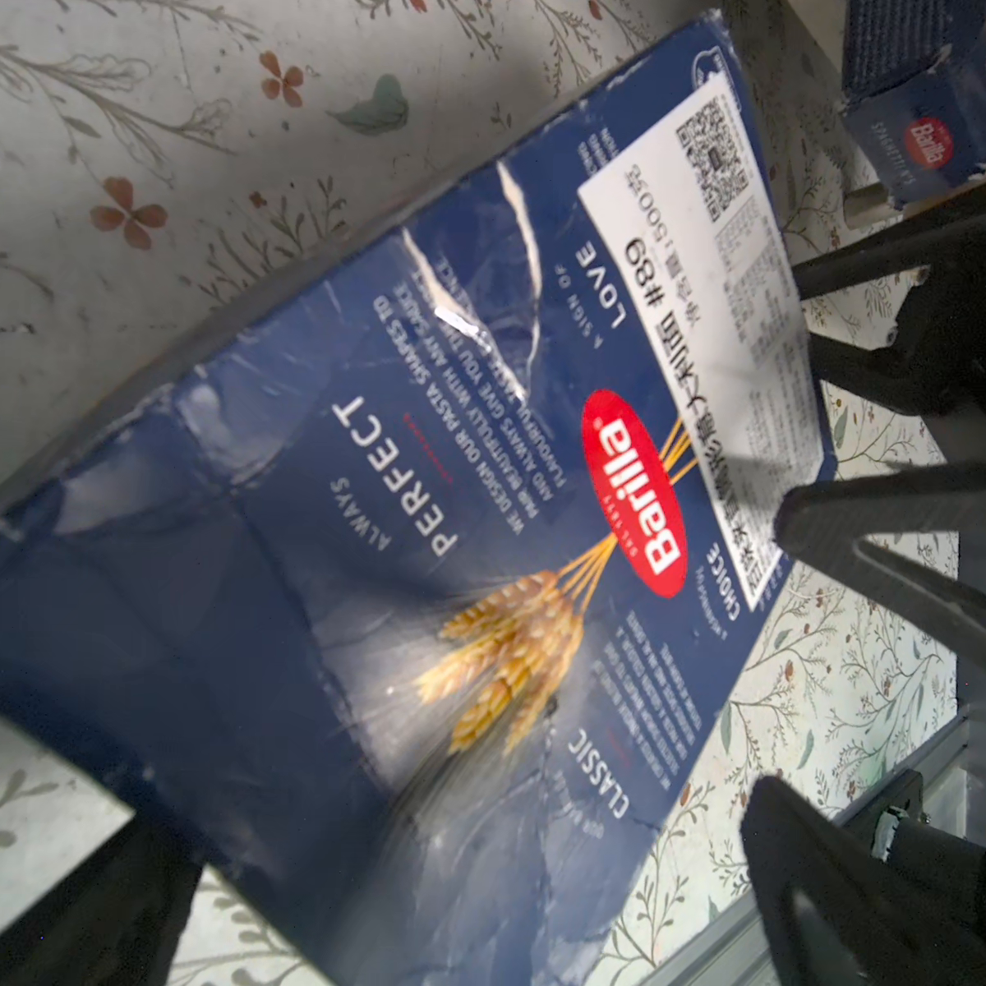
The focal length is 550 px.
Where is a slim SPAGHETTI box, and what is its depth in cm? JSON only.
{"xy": [370, 590], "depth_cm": 8.6}
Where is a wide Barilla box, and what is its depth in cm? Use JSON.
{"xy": [929, 52], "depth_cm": 17.8}
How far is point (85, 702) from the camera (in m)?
0.063
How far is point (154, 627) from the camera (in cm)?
6.8
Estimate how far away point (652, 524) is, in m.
0.125
